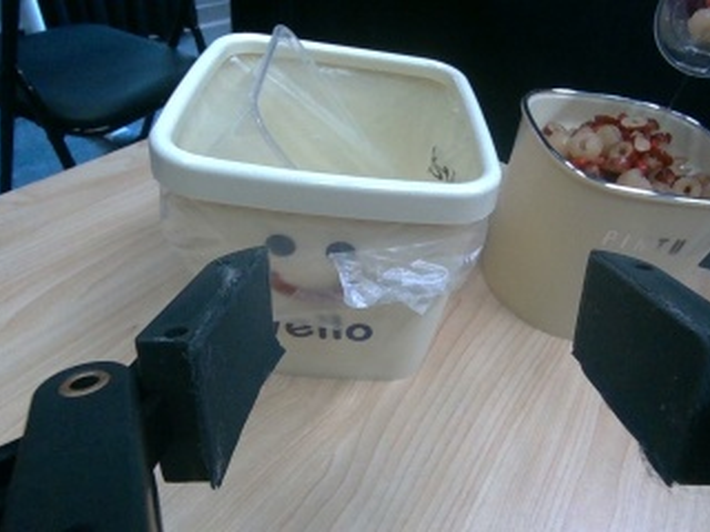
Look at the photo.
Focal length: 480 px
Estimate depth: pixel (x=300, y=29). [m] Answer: roughly 1.456 meters
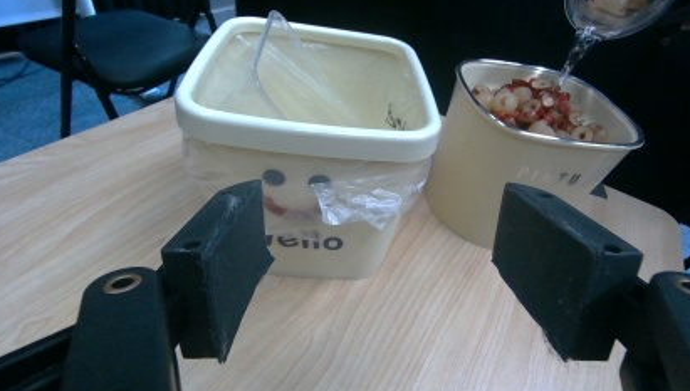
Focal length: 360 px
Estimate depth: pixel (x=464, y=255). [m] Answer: roughly 0.336 meters
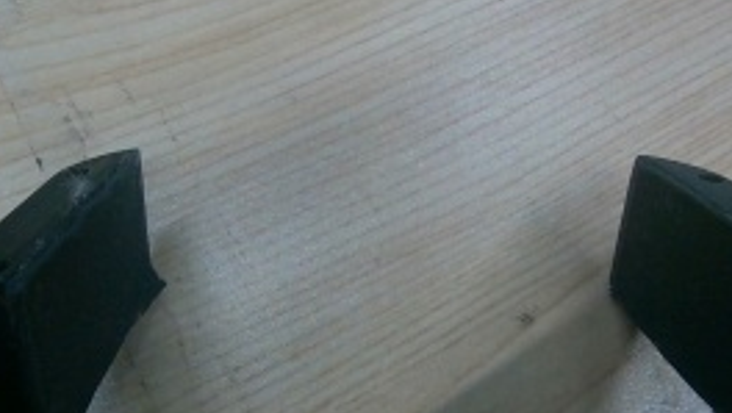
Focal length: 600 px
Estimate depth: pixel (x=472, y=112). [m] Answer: roughly 0.115 meters
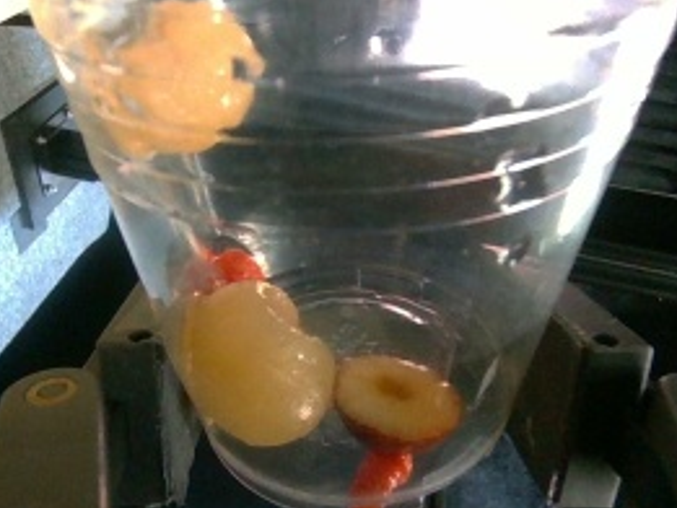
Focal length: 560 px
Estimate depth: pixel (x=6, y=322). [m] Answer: roughly 1.281 meters
